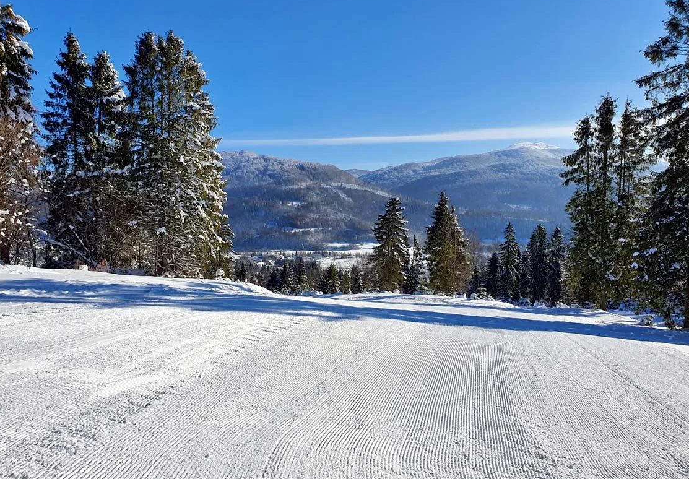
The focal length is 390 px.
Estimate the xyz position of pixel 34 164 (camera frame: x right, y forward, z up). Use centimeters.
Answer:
(-1225, 1539, 294)

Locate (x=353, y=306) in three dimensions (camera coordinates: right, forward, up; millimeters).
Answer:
(190, 8678, -1487)

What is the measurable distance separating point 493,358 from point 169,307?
4477 millimetres

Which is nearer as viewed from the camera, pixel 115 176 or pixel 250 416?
pixel 250 416

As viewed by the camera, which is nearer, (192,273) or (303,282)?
(192,273)

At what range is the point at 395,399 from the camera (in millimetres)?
2871

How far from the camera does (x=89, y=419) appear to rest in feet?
6.97

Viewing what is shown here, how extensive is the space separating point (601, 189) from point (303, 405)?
21110 mm

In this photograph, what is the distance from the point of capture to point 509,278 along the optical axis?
48288 mm

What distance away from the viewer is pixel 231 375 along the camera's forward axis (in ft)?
9.98

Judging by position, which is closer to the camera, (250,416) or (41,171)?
(250,416)

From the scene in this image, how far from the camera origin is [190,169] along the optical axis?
16.9m

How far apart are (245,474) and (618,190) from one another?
22.5m

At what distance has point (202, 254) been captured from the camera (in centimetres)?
1923

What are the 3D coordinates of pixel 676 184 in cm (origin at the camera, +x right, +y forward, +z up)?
(941, 1119, 155)

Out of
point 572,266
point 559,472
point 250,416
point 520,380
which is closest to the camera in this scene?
point 559,472

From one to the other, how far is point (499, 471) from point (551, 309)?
54.2 feet

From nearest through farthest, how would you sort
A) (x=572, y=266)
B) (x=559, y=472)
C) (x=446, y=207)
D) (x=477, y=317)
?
(x=559, y=472), (x=477, y=317), (x=572, y=266), (x=446, y=207)

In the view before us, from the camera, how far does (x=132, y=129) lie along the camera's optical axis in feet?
55.9

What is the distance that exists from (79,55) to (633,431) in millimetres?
22096

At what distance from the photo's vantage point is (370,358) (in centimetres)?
395

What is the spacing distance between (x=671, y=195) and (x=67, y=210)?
22788 millimetres

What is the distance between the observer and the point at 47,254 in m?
18.2
